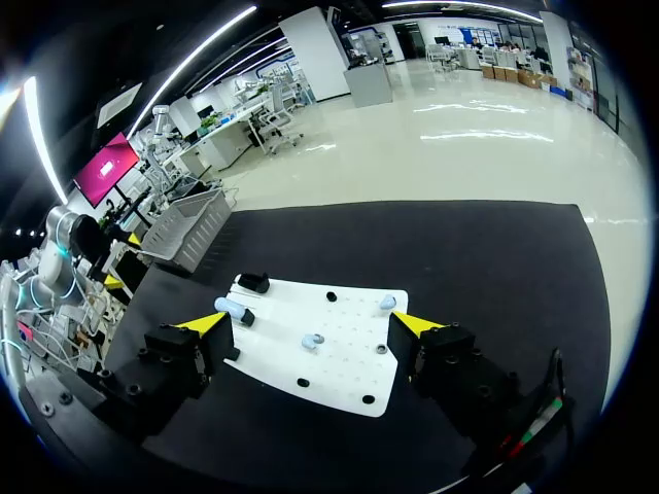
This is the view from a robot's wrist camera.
In this image, the depth of the surface at (278, 292) is roughly 0.33 metres.
Comparing how far the surface at (249, 114) and the surface at (263, 73) are from the camera, the nearer is the surface at (249, 114).
The range from the camera to the surface at (326, 141) is 2.68 metres.
As the crow flies, the surface at (276, 146) to the surface at (217, 128) is 1.50 metres.
